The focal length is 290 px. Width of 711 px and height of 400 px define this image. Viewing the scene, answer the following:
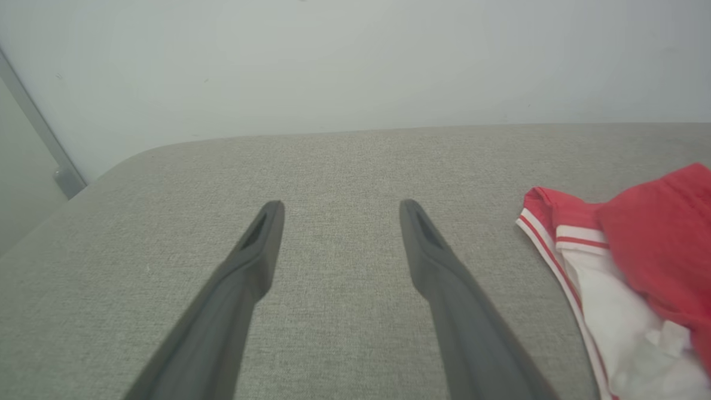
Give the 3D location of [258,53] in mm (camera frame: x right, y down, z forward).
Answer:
(-175, -266, 514)

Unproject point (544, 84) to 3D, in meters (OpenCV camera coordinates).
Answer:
(0.353, -0.217, 0.528)

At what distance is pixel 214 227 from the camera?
0.260m

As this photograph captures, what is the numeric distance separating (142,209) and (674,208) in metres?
0.418

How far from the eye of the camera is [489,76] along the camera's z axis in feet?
1.716

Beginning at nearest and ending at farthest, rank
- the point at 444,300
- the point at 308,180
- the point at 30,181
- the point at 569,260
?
1. the point at 444,300
2. the point at 569,260
3. the point at 308,180
4. the point at 30,181

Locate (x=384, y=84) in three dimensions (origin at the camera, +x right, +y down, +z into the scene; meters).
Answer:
(0.055, -0.218, 0.538)

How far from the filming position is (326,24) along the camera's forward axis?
480 millimetres

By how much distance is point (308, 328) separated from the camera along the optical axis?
0.183m

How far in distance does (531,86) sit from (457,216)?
0.437 m

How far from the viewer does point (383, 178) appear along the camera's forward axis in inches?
11.89

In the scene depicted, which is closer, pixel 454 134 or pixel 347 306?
pixel 347 306

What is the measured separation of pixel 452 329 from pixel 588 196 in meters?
0.271

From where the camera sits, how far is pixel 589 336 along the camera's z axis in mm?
168

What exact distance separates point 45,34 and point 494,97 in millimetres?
862

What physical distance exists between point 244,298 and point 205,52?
58.5 centimetres

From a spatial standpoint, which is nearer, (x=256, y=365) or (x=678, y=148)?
(x=256, y=365)

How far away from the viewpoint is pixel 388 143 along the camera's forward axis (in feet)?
1.245

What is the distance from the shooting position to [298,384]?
0.160 metres

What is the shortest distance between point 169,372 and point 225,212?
0.237m

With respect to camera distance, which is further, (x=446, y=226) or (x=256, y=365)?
(x=446, y=226)

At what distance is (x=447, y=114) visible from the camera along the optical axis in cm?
57.1

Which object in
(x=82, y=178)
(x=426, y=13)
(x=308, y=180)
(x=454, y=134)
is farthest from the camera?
(x=82, y=178)
